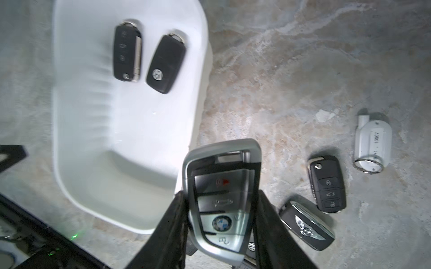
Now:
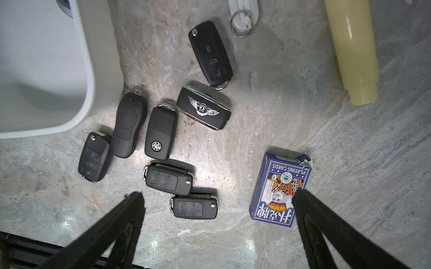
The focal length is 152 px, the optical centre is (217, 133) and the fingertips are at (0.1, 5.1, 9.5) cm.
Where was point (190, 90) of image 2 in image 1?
[299, 211]
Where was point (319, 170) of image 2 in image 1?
out of view
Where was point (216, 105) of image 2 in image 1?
[322, 232]
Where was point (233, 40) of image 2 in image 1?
[350, 170]
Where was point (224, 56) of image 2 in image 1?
[342, 192]
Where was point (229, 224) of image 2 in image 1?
out of view
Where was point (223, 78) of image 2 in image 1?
[336, 209]
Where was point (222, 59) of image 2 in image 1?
[340, 194]
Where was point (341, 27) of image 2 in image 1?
out of view
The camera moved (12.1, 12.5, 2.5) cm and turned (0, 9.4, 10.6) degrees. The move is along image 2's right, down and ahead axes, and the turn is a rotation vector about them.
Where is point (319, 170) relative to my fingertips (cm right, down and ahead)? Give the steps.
Match in image 1: out of view, so can't triangulate
Estimated depth ≈ 22.3 cm
Right of the camera ≈ 15.0 cm
Down from the camera ≈ 5.1 cm
Offset = (right, down, depth) - fingertips = (15.0, 5.1, 22.3) - (0.1, 5.1, 9.5) = (14.9, 0.0, 12.8) cm
Between the fingers? no
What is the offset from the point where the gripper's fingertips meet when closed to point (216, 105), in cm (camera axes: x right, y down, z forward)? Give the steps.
Match in image 1: (322, 232)
Lens distortion: small, but non-square pixels can throw off triangulation
Estimated depth ≈ 18.8 cm
Right of the camera ≈ -0.1 cm
Down from the camera ≈ -3.2 cm
Offset = (right, down, depth) - fingertips = (-0.1, -3.2, 18.8) - (0.1, 5.1, 9.5) = (-0.2, -8.3, 9.3) cm
Between the fingers? no
